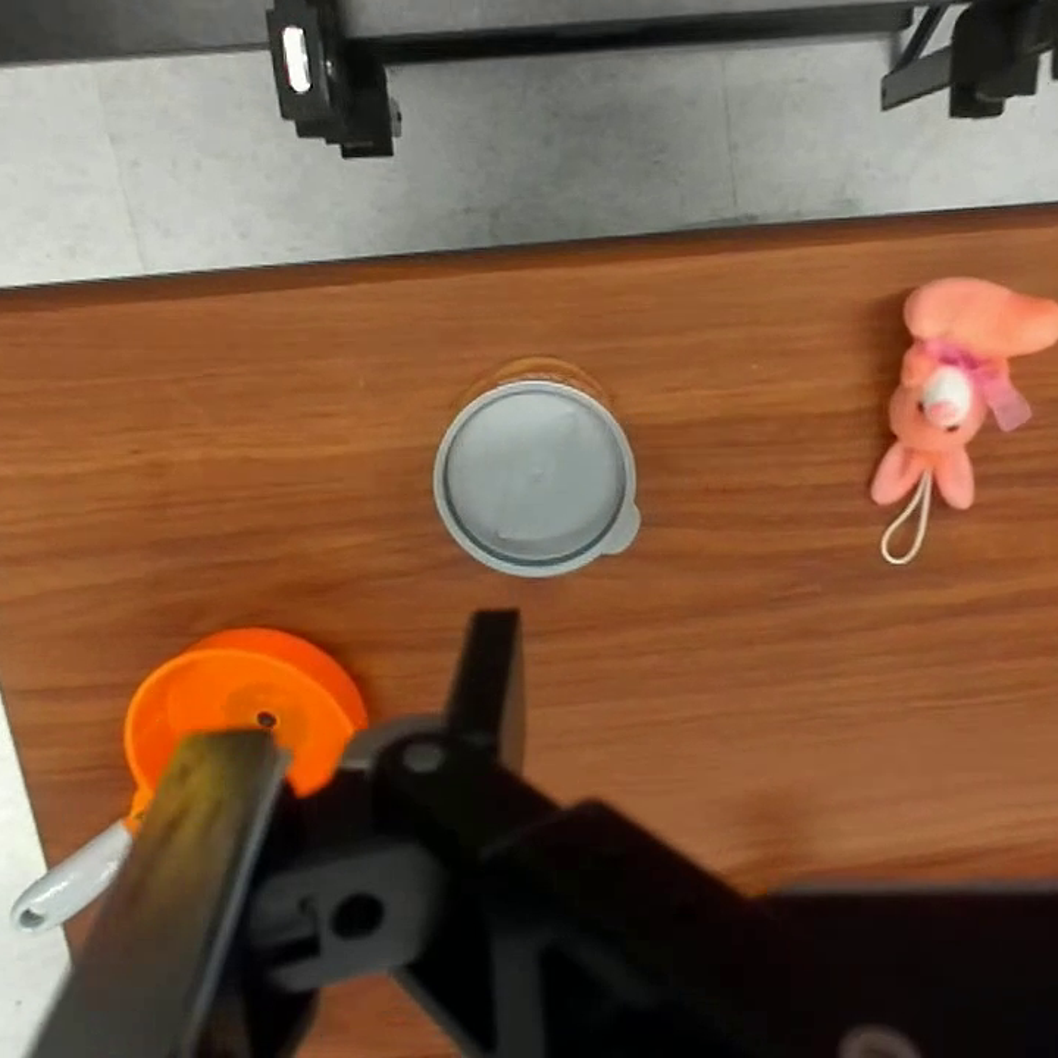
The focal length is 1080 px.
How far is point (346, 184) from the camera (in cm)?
105.4
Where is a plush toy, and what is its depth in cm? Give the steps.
Pixel: (982, 325)
Edges: (912, 559), (995, 283)
Span in the image = √((995 − 912)² + (559 − 283)²) = 288 px
Real span ≈ 10.7 cm
Distance from the camera = focal length × real span ÷ span in the image = 1080 × 10.7 ÷ 288 = 40.1 cm
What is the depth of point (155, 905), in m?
0.09
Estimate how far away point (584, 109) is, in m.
1.07
